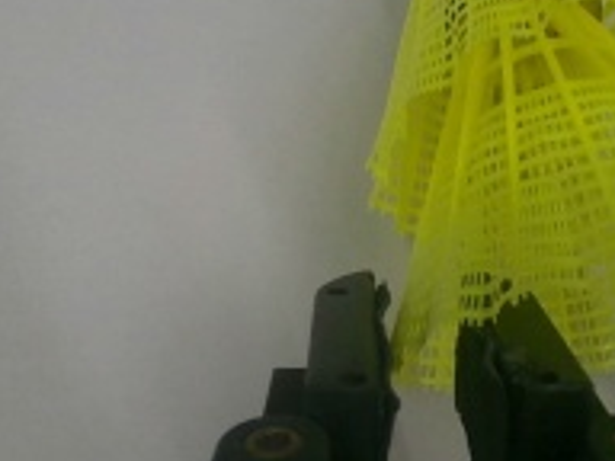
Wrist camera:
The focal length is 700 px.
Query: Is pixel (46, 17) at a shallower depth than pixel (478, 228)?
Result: Nope.
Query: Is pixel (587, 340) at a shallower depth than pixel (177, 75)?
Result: Yep.
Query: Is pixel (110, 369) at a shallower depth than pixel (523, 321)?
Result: Nope.
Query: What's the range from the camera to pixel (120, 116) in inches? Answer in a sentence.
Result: Pixel (120, 116) is at a depth of 5.5 inches.
